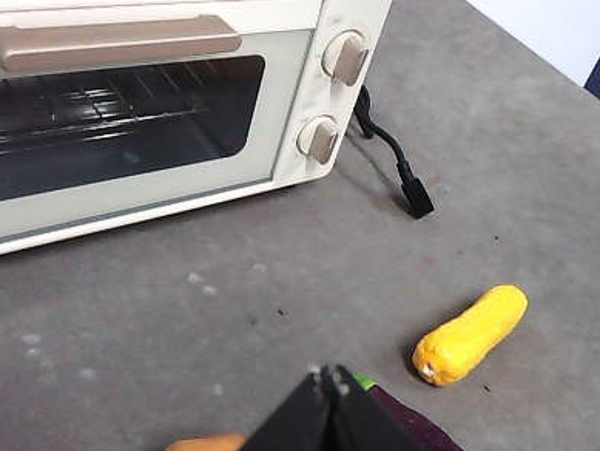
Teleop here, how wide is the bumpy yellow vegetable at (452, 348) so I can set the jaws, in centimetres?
3.4
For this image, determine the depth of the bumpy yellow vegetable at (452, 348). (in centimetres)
49.5
